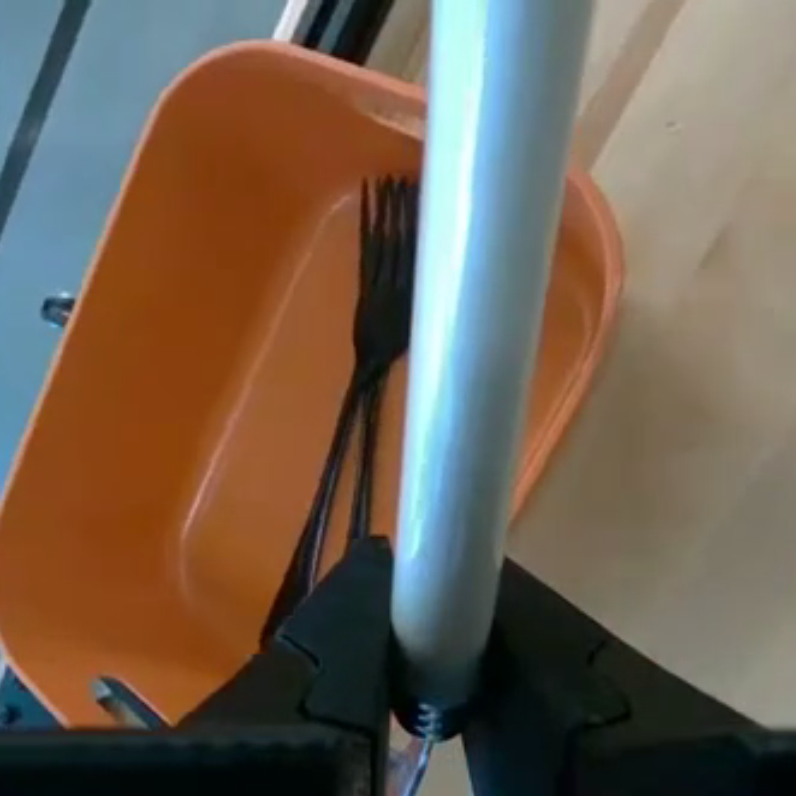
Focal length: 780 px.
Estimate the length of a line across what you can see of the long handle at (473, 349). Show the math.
Physical span: about 1.0 cm
Endpoints: (411, 343), (533, 356)
Span in pixels = sqrt((533 - 411)^2 + (356 - 343)^2) = 123 px
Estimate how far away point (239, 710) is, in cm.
6.0
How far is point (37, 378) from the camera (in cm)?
160.7
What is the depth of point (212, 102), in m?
0.222
